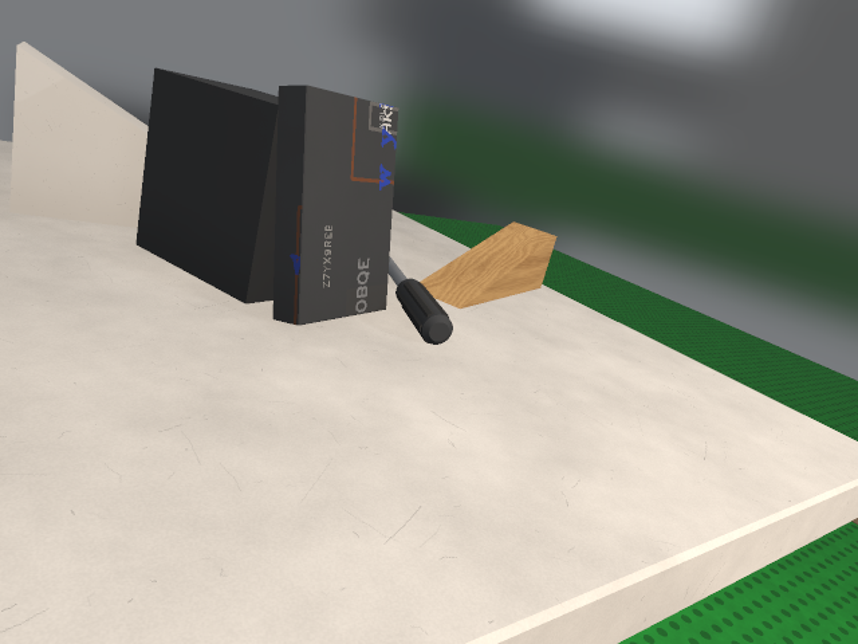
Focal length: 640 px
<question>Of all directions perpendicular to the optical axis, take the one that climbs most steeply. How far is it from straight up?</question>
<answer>18°</answer>
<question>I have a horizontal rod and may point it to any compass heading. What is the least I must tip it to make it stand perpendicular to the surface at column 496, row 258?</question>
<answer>72°</answer>
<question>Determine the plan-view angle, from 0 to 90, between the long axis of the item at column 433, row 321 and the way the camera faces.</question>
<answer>21°</answer>
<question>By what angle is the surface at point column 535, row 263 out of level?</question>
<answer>89°</answer>
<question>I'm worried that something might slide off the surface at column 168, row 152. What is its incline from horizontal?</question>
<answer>90°</answer>
